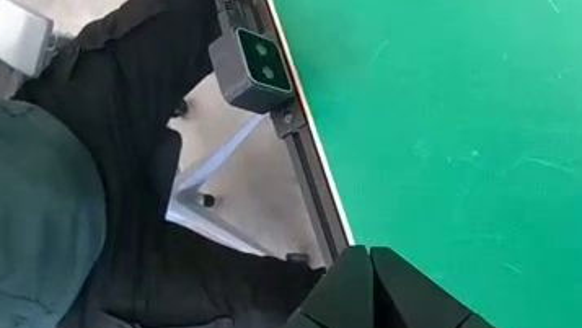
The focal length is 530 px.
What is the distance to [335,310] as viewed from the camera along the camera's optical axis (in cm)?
7.4

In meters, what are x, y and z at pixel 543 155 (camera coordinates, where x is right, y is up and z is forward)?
(0.137, 0.004, 0.278)

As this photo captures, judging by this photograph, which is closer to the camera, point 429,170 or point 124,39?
point 429,170

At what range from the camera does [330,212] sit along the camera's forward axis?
35.2cm

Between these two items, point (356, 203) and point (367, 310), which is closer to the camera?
point (367, 310)

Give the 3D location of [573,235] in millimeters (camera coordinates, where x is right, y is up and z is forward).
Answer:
(147, -37, 265)

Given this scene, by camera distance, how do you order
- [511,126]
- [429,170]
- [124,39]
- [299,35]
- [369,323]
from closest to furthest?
[369,323] < [511,126] < [429,170] < [299,35] < [124,39]

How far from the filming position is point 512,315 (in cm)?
27.8

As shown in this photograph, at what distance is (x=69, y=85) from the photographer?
0.560m

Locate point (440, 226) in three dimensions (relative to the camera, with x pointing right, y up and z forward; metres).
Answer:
(0.089, -0.037, 0.307)

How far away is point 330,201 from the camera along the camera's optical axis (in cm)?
35.3

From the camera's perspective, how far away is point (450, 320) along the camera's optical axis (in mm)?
70

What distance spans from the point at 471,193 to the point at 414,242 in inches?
1.79

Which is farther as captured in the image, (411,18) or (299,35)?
(299,35)

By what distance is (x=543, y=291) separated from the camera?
27.0 centimetres

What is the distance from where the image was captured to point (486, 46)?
11.94 inches

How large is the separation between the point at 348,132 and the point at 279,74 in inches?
2.39

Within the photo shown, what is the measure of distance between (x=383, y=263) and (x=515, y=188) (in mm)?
219

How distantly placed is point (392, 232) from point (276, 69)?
0.432 ft

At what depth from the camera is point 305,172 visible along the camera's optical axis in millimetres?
366

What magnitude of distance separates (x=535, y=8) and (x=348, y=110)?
0.128m

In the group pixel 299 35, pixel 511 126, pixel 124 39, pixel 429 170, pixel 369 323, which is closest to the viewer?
pixel 369 323

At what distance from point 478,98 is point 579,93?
0.176ft
